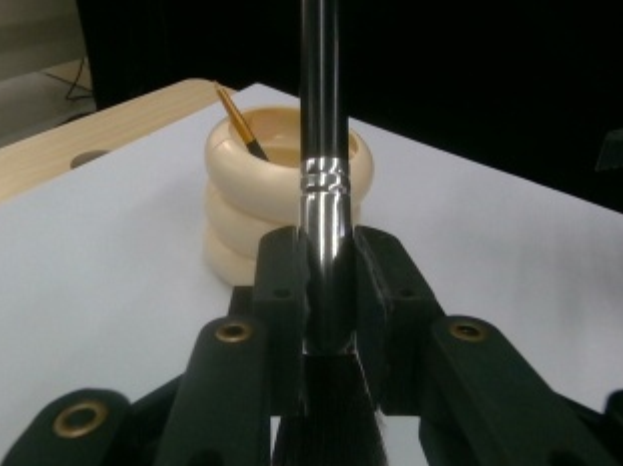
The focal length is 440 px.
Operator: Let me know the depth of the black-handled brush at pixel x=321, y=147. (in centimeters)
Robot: 8.8
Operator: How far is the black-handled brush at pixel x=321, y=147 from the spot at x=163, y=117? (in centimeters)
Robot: 45.5
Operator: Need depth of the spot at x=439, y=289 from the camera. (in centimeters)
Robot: 32.6
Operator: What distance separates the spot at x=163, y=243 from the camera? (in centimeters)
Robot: 30.9
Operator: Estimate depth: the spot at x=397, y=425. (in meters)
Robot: 0.236
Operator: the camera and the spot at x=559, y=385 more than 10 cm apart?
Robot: Yes
